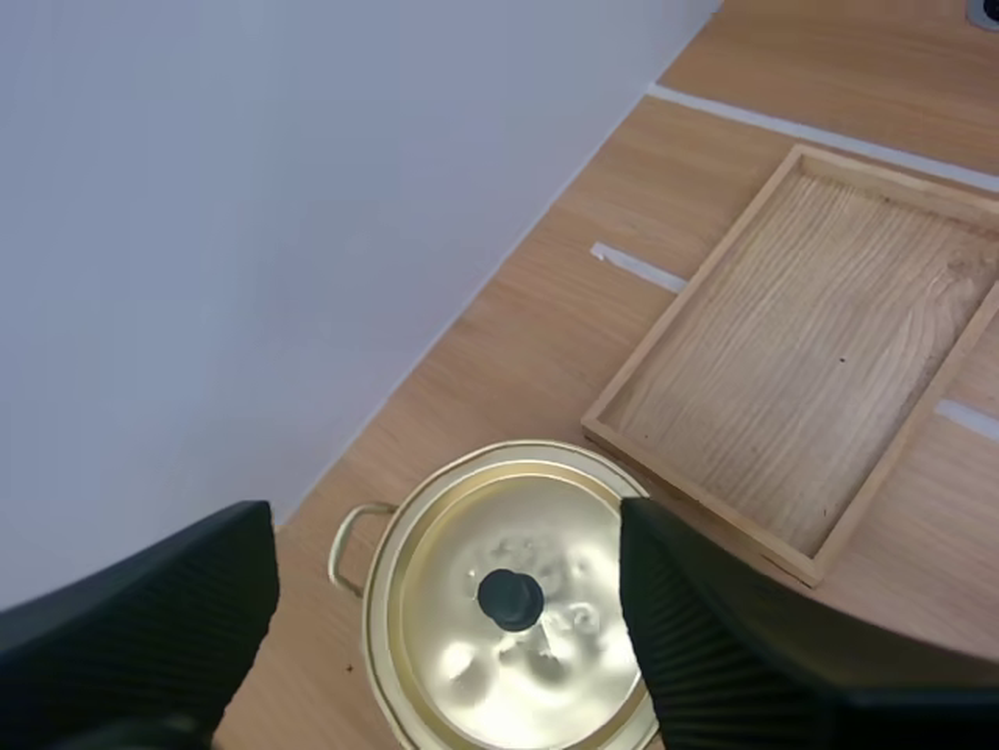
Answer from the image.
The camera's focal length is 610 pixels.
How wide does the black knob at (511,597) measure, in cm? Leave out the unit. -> 3.2
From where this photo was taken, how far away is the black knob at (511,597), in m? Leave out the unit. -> 0.280
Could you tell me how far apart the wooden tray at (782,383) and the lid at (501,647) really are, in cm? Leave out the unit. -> 23.1
